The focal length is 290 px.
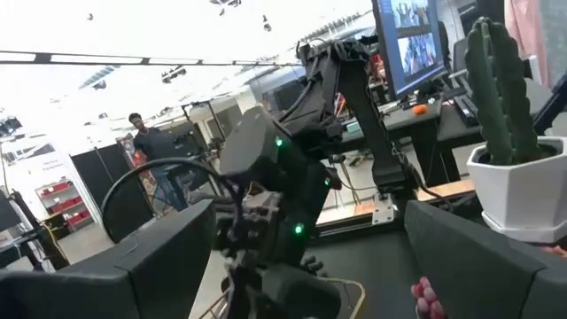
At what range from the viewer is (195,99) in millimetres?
5021

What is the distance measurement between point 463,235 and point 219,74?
5.367 metres

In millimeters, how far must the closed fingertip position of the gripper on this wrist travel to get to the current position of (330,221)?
689

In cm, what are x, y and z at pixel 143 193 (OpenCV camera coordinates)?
(-235.7, 51.6, 470.6)

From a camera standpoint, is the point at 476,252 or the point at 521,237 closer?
the point at 476,252

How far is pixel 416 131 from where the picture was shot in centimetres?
100.7

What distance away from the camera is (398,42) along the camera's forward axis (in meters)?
0.945

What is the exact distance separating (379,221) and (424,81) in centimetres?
71.1

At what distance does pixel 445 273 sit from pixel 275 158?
196mm

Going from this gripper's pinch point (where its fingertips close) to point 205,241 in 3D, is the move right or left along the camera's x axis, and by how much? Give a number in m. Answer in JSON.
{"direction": "left", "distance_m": 0.037}

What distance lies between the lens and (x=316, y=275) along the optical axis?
0.588 metres

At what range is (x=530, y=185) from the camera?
430 millimetres

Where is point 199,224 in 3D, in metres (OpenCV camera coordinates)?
(-0.027, 0.020, 0.090)

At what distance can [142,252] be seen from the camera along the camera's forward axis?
0.216ft

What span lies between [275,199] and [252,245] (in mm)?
51

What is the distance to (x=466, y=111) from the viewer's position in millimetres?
1060

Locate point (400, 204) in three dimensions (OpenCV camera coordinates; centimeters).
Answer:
(26.3, 9.7, 66.1)

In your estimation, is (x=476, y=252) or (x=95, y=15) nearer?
(x=476, y=252)

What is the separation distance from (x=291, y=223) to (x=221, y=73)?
517.2 cm

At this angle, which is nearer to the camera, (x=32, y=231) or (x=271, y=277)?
(x=271, y=277)

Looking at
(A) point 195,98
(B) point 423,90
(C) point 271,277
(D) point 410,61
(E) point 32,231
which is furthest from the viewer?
(A) point 195,98

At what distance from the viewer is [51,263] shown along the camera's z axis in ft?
9.038

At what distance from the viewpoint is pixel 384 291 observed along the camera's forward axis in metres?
0.483

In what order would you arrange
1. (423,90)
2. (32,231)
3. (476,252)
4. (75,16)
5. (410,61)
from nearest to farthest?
(476,252)
(410,61)
(423,90)
(32,231)
(75,16)

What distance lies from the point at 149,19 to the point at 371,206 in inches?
160.00

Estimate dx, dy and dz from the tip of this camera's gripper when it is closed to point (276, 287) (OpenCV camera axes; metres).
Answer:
(-0.017, 0.080, 0.117)

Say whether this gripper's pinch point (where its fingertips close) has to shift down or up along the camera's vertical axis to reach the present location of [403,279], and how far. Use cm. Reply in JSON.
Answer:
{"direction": "down", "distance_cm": 18.3}
